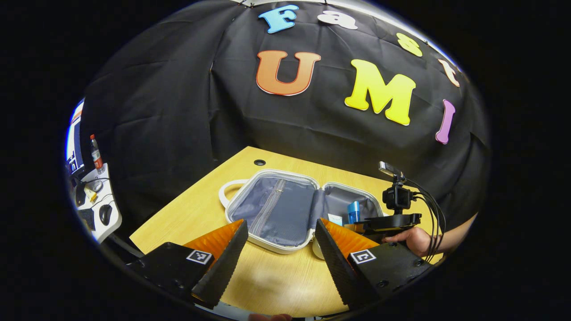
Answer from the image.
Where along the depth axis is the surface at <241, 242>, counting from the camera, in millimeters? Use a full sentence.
From the lens, the surface at <241, 242> is about 113 millimeters away.
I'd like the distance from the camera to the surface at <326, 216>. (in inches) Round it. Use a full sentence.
The depth of the surface at <326, 216> is 14 inches.
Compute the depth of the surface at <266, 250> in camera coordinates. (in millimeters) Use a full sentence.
Looking through the camera, the surface at <266, 250> is about 246 millimeters away.
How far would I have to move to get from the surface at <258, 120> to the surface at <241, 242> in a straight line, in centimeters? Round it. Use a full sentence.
The distance separating the surface at <258, 120> and the surface at <241, 242> is roughly 64 centimeters.
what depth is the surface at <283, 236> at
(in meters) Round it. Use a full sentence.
The camera is separated from the surface at <283, 236> by 0.25 meters.
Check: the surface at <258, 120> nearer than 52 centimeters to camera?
nope
